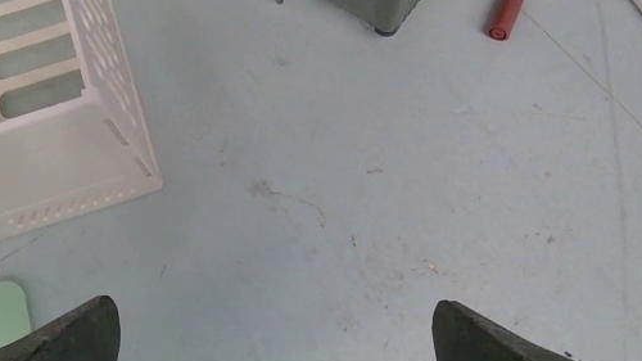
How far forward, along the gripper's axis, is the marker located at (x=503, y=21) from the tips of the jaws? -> 18.6 centimeters.
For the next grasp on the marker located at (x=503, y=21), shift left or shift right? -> Right.
